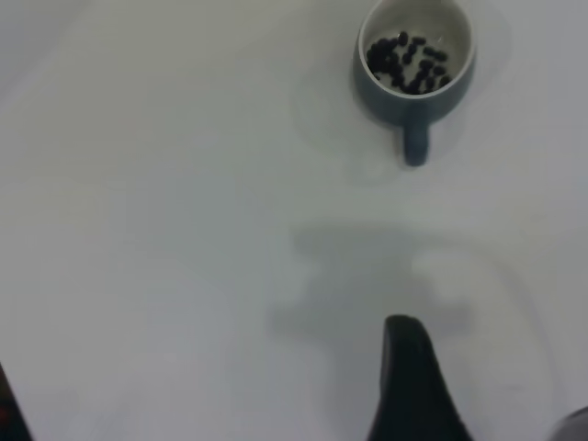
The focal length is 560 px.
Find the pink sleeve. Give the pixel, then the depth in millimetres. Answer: This photo doesn't show any pink sleeve.
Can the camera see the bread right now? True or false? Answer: false
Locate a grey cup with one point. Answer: (415, 60)
